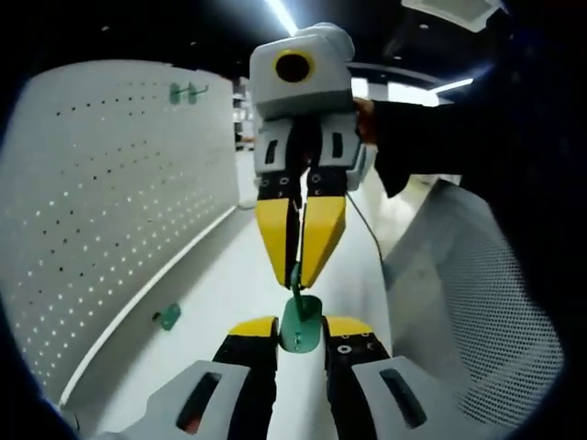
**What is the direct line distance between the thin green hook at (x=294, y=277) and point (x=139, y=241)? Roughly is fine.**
29 centimeters

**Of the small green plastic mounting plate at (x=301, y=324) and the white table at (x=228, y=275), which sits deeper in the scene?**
The white table

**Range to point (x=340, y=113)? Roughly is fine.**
13 centimeters

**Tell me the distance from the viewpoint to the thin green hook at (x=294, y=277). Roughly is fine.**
9 centimeters

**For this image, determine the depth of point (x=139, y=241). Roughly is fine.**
24 centimeters

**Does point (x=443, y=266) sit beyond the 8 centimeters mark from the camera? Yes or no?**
Yes

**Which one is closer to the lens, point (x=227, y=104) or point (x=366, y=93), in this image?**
Point (x=227, y=104)

